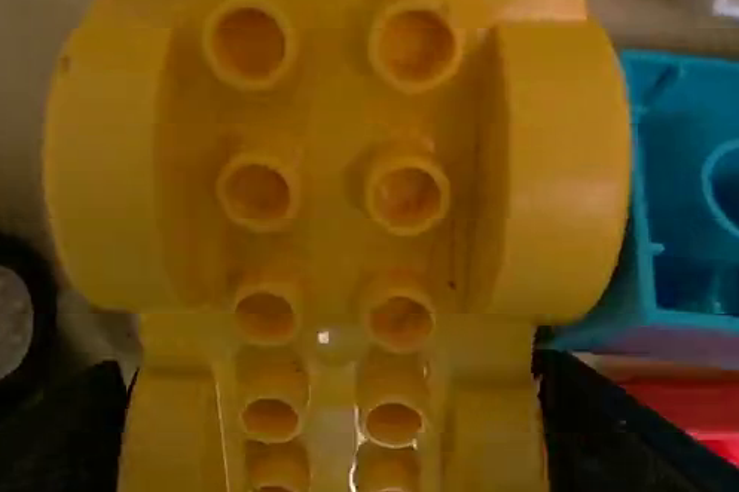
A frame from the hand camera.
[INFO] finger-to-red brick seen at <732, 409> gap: 2.5 in.
